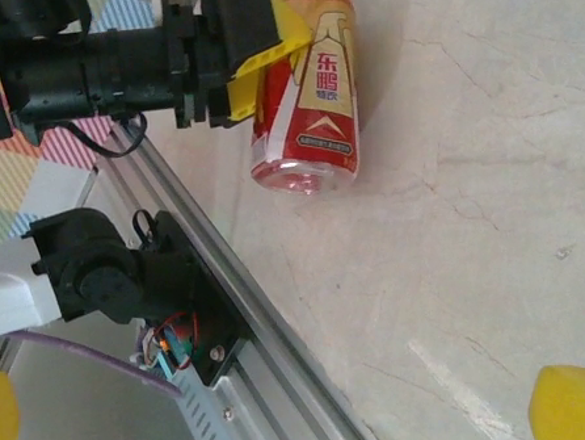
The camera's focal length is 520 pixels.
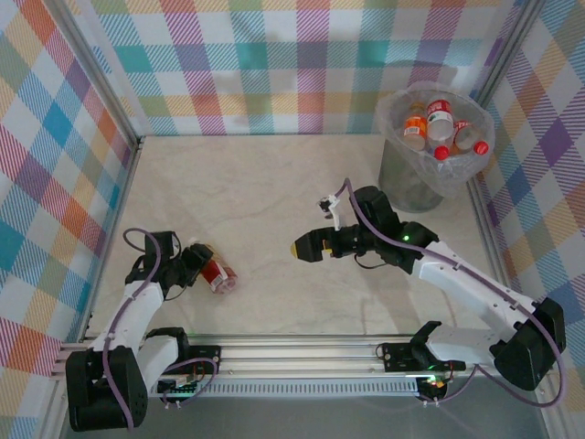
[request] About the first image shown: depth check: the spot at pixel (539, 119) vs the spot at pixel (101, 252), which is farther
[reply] spot at pixel (101, 252)
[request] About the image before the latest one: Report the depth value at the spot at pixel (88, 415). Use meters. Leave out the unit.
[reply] 0.604
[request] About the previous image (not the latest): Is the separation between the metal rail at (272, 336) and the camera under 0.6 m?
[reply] Yes.
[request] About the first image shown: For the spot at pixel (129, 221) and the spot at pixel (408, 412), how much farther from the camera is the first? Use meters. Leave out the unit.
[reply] 0.291
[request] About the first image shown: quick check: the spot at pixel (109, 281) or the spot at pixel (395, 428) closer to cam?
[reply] spot at pixel (395, 428)
